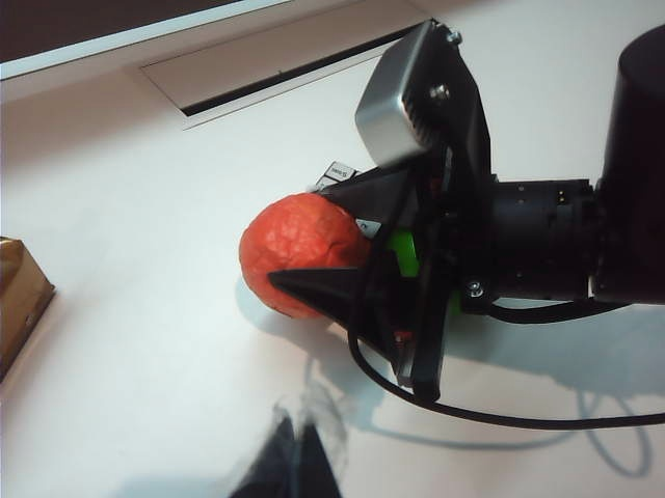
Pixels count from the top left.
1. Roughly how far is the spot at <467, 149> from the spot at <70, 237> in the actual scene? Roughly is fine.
12 inches
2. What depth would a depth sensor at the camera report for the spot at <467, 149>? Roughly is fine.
7 inches
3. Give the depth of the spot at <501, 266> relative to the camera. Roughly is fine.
8 inches
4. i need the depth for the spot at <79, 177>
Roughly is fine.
15 inches
